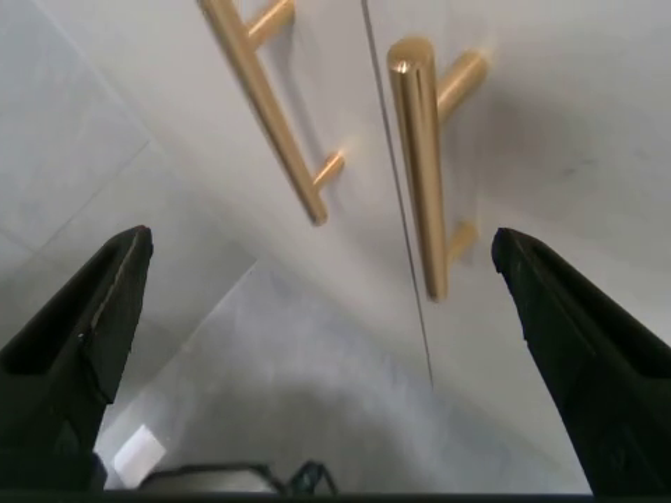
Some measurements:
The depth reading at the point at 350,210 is 11.6 in.
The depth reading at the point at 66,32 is 17.4 in.
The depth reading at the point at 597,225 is 5.6 in.
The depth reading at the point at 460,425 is 27.8 in.
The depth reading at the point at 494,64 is 4.8 in.
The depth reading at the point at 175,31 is 10.4 in.
